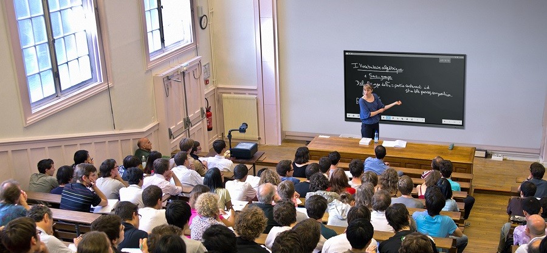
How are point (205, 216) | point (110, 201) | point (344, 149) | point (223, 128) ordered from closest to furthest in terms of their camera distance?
point (205, 216), point (110, 201), point (344, 149), point (223, 128)

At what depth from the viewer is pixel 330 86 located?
36.7 ft

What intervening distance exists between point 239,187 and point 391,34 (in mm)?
5032

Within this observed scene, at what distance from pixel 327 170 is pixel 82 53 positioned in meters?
3.74

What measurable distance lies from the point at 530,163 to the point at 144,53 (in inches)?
257

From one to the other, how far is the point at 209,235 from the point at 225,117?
749 centimetres

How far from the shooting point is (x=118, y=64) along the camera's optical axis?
8688 millimetres

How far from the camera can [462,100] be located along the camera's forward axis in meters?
10.4

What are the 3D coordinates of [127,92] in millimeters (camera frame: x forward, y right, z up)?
(8945, -2154, 497)

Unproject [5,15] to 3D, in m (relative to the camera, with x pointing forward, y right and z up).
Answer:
(6.86, -3.03, 1.25)

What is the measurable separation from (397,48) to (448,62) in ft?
2.91

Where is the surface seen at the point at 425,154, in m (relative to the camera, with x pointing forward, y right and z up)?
(9.08, 2.27, -0.42)

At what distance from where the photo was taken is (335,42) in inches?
428

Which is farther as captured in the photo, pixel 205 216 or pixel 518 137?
pixel 518 137

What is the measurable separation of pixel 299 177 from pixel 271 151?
3.40 m

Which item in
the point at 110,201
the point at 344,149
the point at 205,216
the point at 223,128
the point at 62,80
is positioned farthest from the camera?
the point at 223,128

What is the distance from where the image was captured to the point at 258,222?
4.71 meters

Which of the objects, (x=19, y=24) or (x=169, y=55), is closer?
(x=19, y=24)

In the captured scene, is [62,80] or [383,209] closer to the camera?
[383,209]

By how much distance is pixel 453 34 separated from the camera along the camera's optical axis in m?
10.1

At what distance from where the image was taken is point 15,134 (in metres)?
7.11

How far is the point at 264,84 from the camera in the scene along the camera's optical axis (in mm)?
11344

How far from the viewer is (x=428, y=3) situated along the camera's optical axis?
33.2ft
